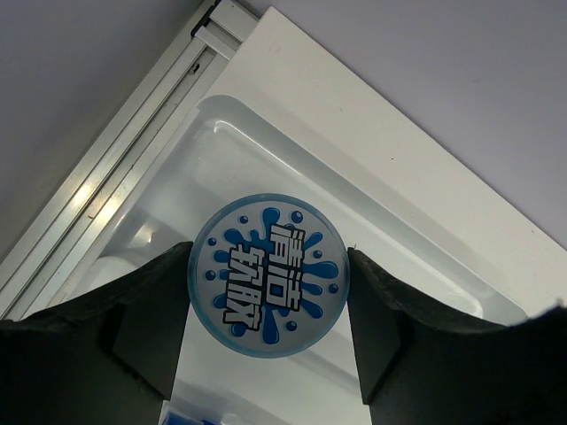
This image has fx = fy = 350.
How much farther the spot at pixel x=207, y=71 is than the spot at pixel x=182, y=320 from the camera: 4.2 inches.
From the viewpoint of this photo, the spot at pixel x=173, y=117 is 8.9 inches away.
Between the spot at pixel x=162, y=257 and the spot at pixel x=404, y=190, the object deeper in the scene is the spot at pixel x=404, y=190.
